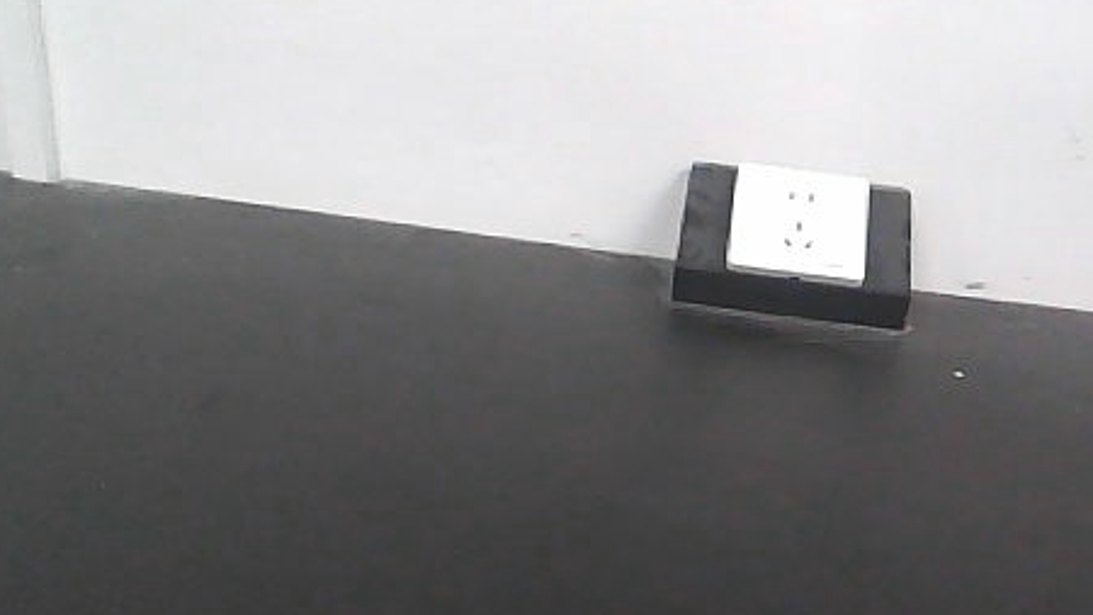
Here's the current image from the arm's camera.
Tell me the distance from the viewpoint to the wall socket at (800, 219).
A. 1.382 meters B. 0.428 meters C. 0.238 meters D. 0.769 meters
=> D
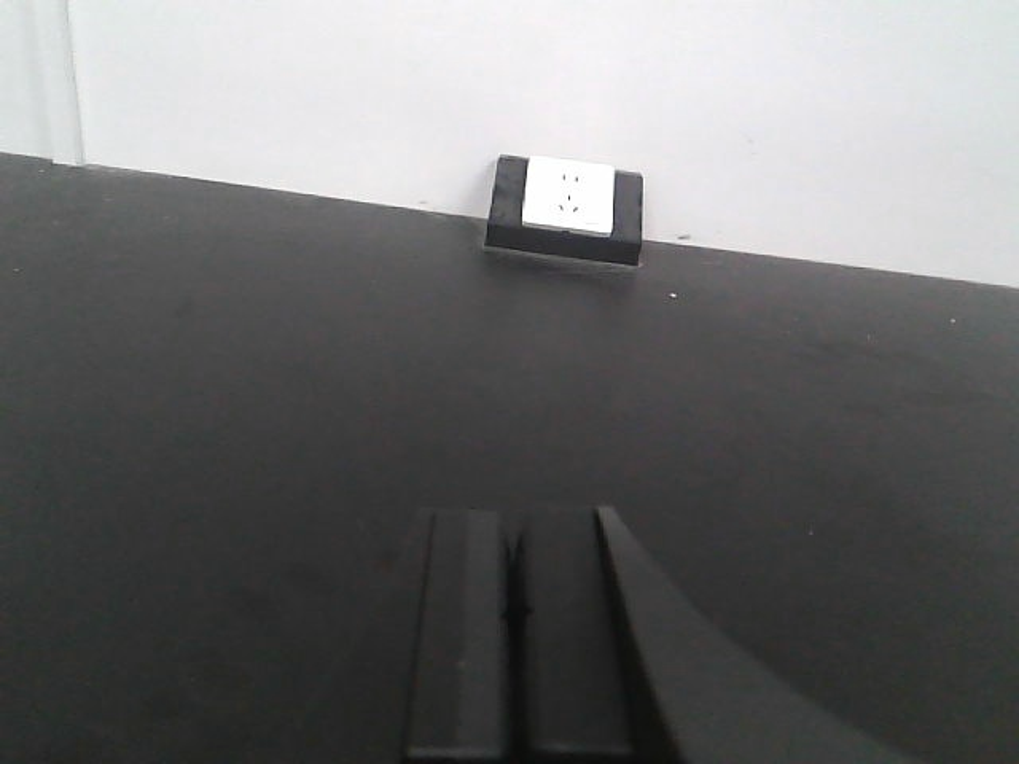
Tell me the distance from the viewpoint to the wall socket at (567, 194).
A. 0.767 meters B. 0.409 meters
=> A
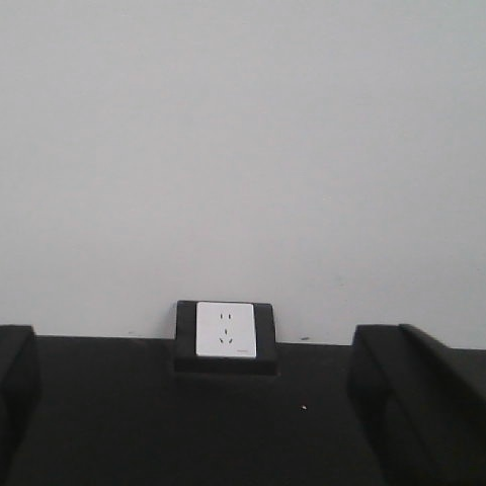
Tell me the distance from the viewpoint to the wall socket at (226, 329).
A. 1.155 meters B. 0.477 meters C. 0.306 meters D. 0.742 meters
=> D
